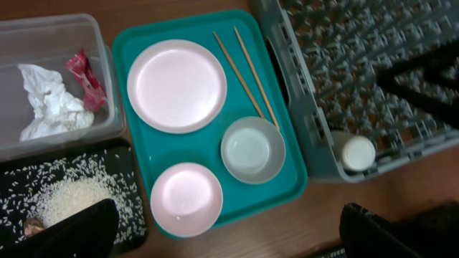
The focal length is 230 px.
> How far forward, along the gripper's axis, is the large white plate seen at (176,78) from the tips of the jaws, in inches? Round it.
15
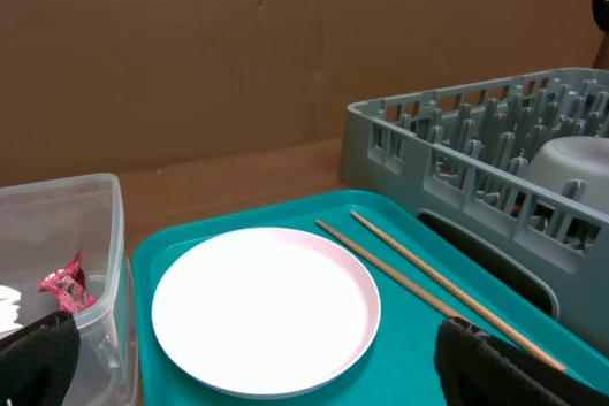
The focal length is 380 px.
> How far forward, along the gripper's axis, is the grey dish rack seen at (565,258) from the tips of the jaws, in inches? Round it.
6
